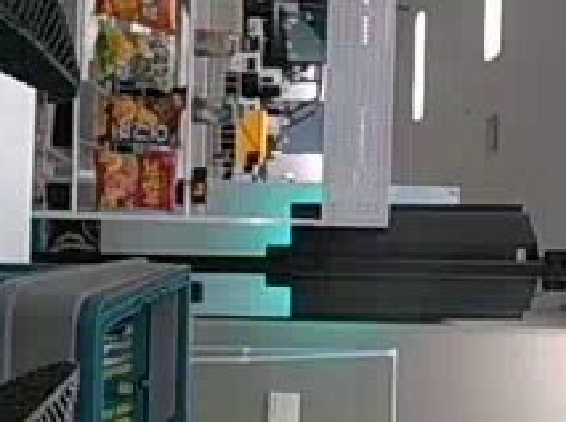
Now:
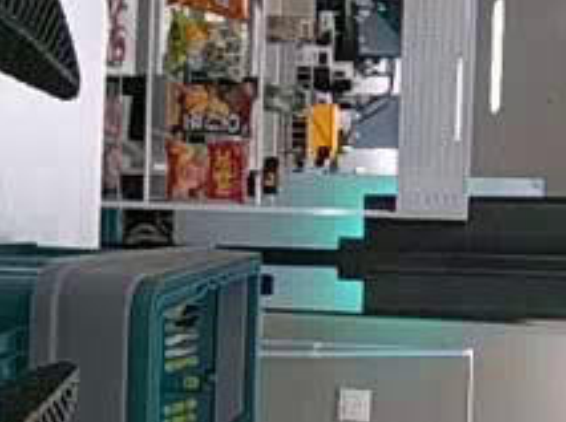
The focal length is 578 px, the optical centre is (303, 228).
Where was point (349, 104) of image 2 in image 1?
[278, 110]
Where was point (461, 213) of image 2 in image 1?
[382, 221]
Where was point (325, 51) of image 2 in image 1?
[253, 57]
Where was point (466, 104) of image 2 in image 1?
[386, 116]
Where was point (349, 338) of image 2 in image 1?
[276, 342]
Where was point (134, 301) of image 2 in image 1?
[80, 315]
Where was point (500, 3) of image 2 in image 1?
[422, 16]
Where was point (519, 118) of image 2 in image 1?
[439, 127]
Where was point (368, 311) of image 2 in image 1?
[295, 316]
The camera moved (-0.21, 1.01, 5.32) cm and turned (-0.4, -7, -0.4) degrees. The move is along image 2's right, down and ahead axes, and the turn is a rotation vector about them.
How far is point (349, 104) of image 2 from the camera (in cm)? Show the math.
Match in image 1: (278, 110)
Lens distortion: small
With the camera's turn undone = (278, 110) rotated by (0.4, 7, 0.4) degrees = (350, 106)
Disparity in y = 106 - 104 = 2 px, too small to triangulate
Depth by eye ≈ 565.5 cm
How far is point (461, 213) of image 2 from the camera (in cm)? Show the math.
Match in image 1: (382, 221)
Lens distortion: small
With the camera's turn undone = (382, 221) rotated by (0.4, 7, 0.4) degrees = (456, 218)
Disparity in x = 456 - 461 = -5 px, too small to triangulate
Depth by eye ≈ 156.5 cm
